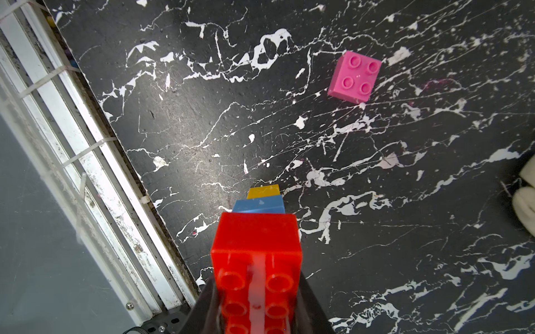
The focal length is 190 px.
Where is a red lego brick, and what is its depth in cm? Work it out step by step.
Location: (257, 254)
Edge pixels: (214, 273), (299, 273)
Size in pixels = 299 − 214 = 85 px
True size ≈ 3.0 cm
Distance from the camera = focal length × true size / size in pixels = 190 × 3.0 / 85 = 6.7 cm
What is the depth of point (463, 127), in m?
0.18
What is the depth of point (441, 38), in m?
0.17
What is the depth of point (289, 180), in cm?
20.3
